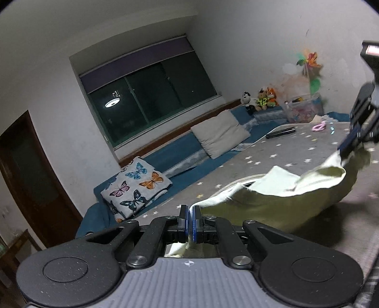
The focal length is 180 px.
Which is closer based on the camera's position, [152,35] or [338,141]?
[338,141]

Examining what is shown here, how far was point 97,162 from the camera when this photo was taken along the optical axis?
1963mm

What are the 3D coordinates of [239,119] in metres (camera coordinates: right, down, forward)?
(0.693, -0.482, 2.366)

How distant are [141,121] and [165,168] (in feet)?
3.725

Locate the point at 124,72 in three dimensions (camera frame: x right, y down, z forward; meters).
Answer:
(-1.095, -1.386, 2.638)

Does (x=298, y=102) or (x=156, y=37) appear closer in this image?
(x=298, y=102)

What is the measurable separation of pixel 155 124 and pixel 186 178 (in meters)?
1.335

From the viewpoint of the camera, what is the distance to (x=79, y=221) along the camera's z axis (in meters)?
1.916

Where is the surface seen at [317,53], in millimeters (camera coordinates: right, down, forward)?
(1269, -1045, 1219)

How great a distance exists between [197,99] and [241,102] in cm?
82.9

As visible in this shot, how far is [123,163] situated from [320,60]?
8.673ft

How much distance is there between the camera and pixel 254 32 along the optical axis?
1.746 meters

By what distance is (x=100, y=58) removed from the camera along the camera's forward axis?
2285 mm

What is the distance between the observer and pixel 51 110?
1.674 meters

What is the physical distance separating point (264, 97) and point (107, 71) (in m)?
2.485

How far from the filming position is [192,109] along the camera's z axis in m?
2.954

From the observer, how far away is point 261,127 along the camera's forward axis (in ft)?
7.251

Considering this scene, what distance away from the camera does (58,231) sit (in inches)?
71.58

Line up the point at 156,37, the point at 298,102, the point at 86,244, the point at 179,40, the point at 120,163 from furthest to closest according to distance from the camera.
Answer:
the point at 179,40, the point at 156,37, the point at 120,163, the point at 298,102, the point at 86,244

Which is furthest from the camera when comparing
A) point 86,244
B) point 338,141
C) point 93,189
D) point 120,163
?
point 120,163

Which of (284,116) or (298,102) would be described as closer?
(298,102)

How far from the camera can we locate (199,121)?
2.537 meters

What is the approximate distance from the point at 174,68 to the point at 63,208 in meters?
2.878
